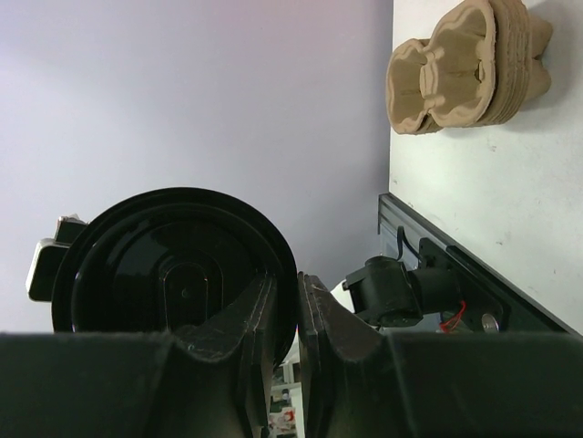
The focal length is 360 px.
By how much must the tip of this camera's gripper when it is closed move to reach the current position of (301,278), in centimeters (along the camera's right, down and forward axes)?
(0.7, 0.3, -2.0)

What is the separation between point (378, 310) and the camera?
445mm

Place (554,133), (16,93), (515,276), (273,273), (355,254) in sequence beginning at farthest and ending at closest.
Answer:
(355,254) → (16,93) → (515,276) → (554,133) → (273,273)

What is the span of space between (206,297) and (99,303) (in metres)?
0.041

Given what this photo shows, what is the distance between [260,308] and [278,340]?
0.045 metres

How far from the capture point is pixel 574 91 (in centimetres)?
29.3

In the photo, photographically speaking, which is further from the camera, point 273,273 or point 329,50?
point 329,50

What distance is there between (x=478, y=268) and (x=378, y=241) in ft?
1.164

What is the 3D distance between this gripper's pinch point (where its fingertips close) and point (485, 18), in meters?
0.272

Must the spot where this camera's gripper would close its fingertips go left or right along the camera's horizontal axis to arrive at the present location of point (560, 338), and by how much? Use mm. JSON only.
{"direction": "right", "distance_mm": 28}

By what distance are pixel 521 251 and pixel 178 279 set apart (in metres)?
0.367

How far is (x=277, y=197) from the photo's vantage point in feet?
2.404

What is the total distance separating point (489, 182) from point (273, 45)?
0.430 metres

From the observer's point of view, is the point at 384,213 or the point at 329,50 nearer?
the point at 329,50

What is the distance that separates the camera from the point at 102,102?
0.626 meters

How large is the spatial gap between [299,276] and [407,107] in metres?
0.399

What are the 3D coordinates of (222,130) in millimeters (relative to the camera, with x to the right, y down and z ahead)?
(-125, -162, 672)

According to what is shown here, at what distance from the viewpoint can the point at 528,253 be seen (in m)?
0.364

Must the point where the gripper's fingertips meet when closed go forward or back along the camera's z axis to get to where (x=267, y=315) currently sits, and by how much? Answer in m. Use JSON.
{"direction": "back", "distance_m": 0.054}

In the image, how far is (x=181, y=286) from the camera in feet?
0.490

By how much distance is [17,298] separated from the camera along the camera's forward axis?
0.740m

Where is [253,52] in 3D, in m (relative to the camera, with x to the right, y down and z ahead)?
(-0.063, -0.291, 0.630)

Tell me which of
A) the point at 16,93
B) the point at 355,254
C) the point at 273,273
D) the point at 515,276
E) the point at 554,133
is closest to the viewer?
the point at 273,273

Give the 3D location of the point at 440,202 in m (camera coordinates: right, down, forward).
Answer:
(0.223, -0.023, 0.530)

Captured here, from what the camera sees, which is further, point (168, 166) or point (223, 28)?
point (168, 166)

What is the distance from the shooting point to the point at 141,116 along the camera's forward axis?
643 millimetres

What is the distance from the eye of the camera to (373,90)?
2.229 feet
